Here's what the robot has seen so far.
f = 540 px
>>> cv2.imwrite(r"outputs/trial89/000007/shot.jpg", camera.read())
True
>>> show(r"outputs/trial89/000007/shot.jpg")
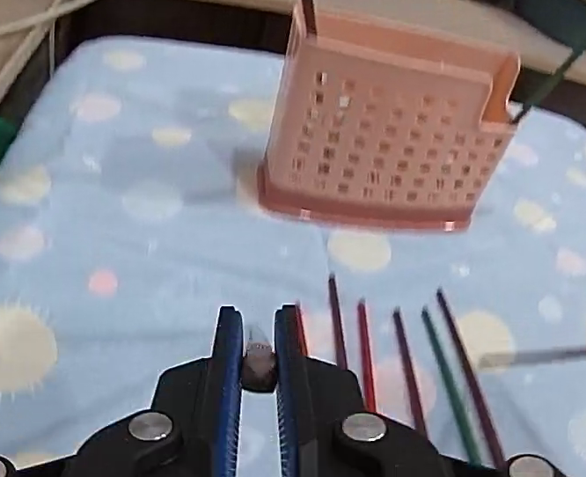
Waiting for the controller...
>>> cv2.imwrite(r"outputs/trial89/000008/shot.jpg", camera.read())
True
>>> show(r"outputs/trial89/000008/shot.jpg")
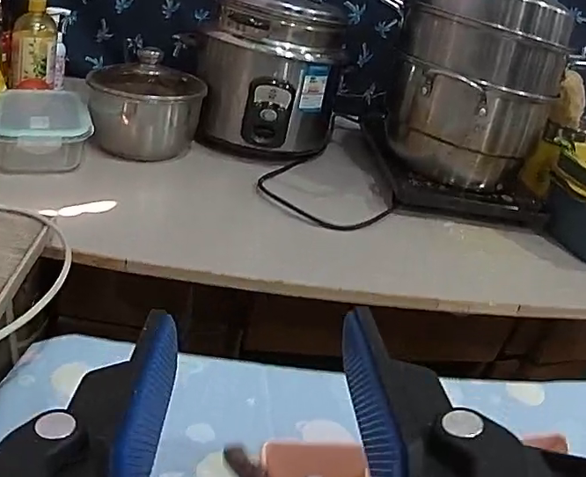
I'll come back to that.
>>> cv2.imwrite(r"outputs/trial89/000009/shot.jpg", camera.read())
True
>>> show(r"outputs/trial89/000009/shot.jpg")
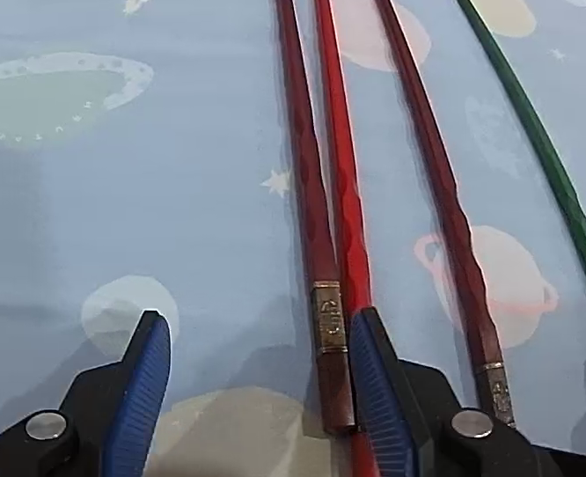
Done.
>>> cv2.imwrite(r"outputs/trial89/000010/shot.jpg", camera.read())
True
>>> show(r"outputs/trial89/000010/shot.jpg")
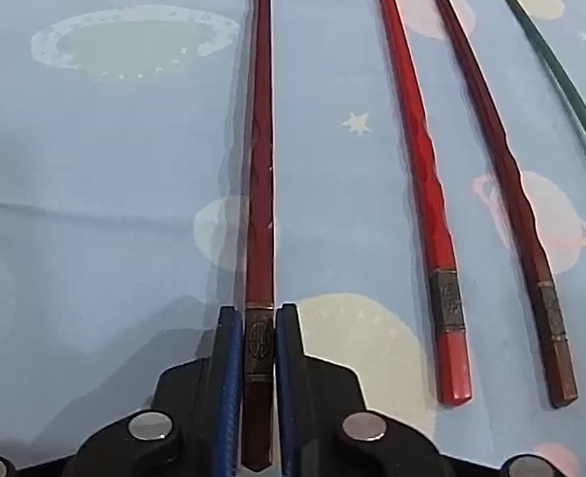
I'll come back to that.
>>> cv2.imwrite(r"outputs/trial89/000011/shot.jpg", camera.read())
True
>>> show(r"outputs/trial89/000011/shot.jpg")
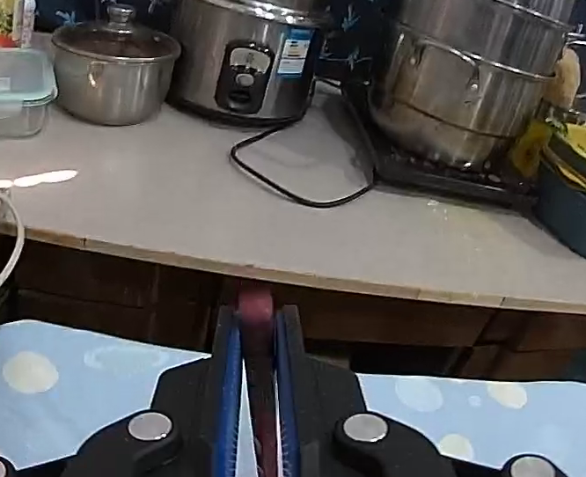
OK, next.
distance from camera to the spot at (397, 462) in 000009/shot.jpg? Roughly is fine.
Approx. 8 cm
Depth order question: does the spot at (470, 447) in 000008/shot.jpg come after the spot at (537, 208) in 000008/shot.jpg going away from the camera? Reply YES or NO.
NO
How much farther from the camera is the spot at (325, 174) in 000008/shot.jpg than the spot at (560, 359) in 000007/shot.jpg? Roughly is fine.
51 cm
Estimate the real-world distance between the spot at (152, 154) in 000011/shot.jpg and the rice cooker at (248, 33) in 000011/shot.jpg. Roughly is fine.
Approx. 22 cm
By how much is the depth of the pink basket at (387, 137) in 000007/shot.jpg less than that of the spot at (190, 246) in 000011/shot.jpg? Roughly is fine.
17 cm
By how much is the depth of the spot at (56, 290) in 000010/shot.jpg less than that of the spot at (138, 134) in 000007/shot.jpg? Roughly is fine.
32 cm
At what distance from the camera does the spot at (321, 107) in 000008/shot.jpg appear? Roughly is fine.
Approx. 85 cm
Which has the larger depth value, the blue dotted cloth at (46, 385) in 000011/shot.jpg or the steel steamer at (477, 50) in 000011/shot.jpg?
The steel steamer
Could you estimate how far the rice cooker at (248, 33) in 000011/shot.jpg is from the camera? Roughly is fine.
Approx. 71 cm
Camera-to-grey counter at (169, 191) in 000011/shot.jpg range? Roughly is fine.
Approx. 62 cm
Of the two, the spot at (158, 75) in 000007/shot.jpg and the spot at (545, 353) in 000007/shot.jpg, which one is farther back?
The spot at (158, 75) in 000007/shot.jpg
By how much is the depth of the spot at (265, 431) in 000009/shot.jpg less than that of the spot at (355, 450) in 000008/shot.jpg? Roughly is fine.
14 cm
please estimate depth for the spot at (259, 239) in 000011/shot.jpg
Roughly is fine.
Approx. 58 cm
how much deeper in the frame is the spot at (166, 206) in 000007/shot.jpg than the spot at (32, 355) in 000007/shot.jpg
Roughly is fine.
Approx. 11 cm
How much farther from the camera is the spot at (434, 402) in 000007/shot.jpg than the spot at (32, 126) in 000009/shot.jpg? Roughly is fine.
18 cm
